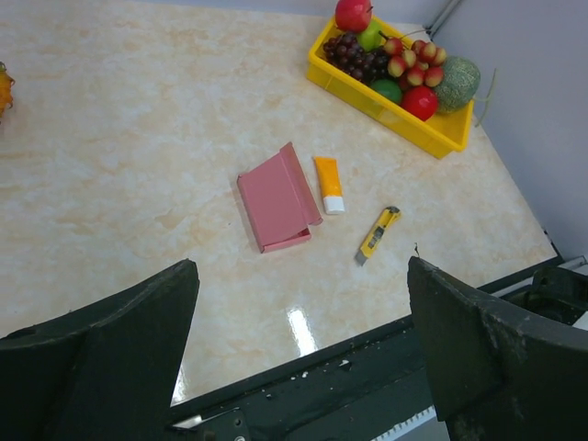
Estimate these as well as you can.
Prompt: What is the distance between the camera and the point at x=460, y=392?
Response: Roughly 9.8 centimeters.

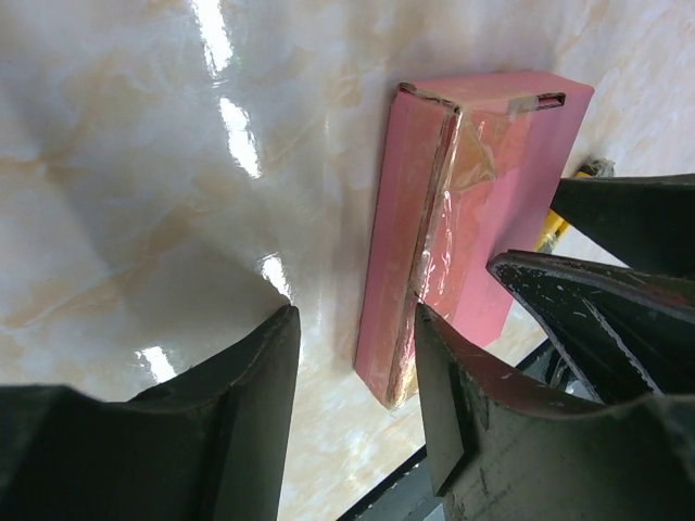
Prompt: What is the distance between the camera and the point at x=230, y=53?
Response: Roughly 9.5 centimeters.

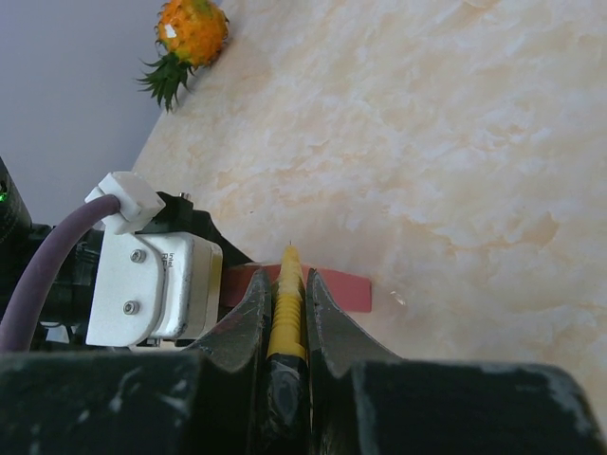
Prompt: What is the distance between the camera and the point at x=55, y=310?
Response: Roughly 20.1 centimeters.

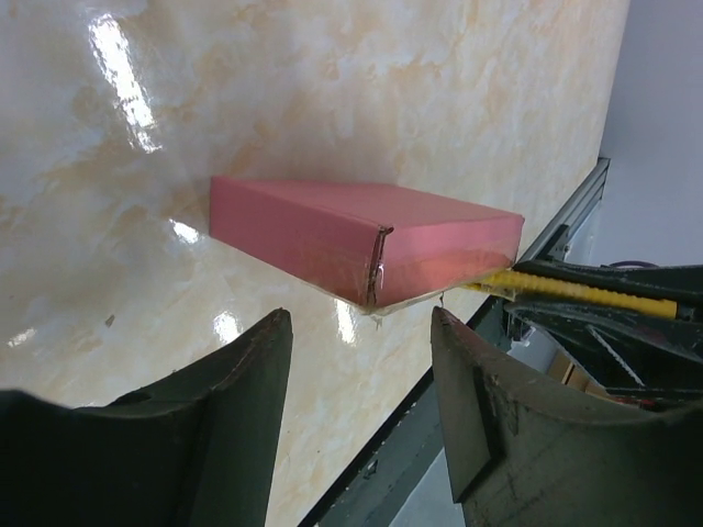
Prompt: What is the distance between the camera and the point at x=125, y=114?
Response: Roughly 13.4 centimeters.

